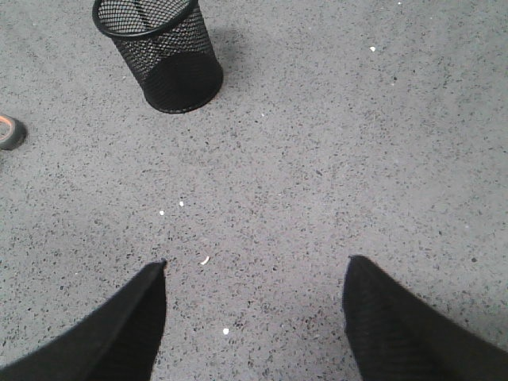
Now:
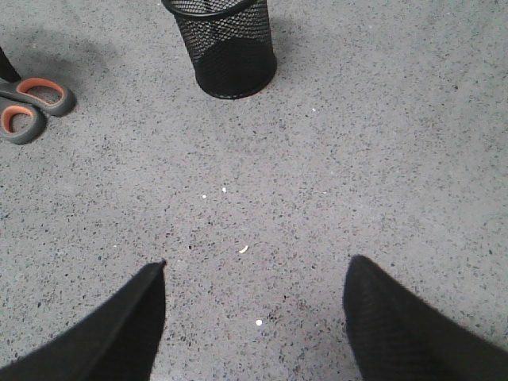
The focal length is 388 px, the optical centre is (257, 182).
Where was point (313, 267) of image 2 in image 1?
[274, 269]
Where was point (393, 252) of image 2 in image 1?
[349, 244]
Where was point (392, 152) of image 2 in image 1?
[340, 147]
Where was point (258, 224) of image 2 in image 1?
[217, 233]
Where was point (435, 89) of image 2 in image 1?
[375, 82]
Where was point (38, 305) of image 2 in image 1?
[3, 343]
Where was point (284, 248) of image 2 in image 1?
[245, 254]
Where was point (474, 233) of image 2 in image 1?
[423, 217]
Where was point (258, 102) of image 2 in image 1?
[208, 113]
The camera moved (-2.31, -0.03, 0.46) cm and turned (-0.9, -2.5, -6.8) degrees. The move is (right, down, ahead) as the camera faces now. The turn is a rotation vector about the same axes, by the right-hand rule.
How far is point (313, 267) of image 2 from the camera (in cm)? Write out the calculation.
Same point in image 1: (274, 269)
Lens distortion: small
Without the rotation = (274, 269) rotated by (0.9, 2.5, 6.8) degrees = (281, 265)
Shift in x = 281 - 313 = -32 px
Pixels from centre = 281 - 257 = 24 px
Depth = (focal length * move right - pixels from centre * move ahead) / shift = (388 * (-2.31) - 24 * 0.46) / (-32) = (-896.28 - 11.04) / (-32) = -907.32 / (-32) = 28.4 cm
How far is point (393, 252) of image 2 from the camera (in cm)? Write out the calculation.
Same point in image 1: (349, 244)
Lens distortion: small
Without the rotation = (349, 244) rotated by (0.9, 2.5, 6.8) degrees = (359, 250)
Shift in x = 359 - 393 = -34 px
Pixels from centre = 359 - 257 = 102 px
Depth = (focal length * move right - pixels from centre * move ahead) / shift = (388 * (-2.31) - 102 * 0.46) / (-34) = (-896.28 - 46.92) / (-34) = -943.2 / (-34) = 27.7 cm
